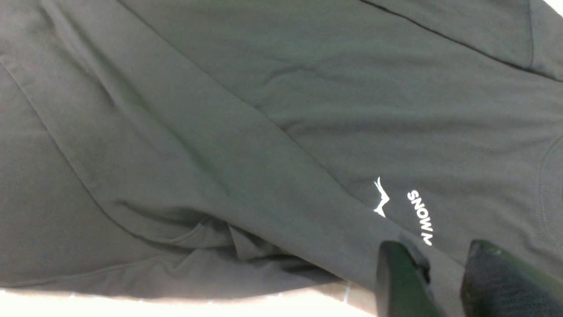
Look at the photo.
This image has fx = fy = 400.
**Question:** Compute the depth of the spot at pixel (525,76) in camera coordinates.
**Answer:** about 376 millimetres

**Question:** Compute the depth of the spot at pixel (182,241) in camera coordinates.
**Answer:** about 304 millimetres

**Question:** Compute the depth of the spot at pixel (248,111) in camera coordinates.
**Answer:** about 344 millimetres

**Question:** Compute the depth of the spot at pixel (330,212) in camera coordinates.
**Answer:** about 316 millimetres

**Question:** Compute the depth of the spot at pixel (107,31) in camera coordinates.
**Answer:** about 366 millimetres

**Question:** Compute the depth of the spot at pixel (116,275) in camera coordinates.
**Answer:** about 295 millimetres

